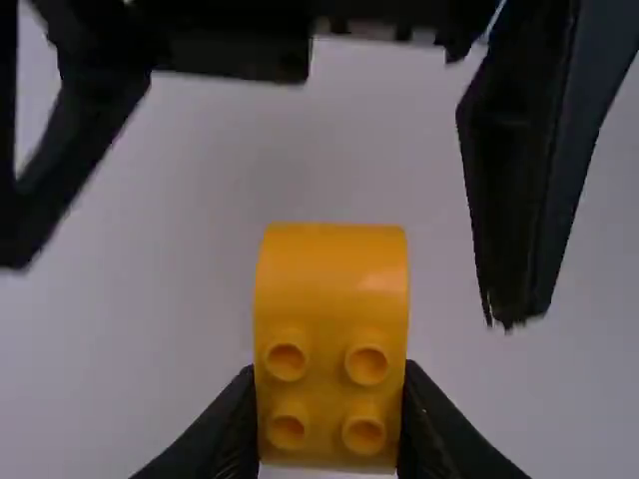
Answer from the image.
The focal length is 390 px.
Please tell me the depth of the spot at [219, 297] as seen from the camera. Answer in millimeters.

266 millimeters.

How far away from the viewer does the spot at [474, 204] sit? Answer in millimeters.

94 millimeters.

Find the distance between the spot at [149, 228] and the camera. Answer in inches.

11.0 inches.

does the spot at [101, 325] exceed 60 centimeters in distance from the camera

No.

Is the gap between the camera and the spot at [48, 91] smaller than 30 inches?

Yes.

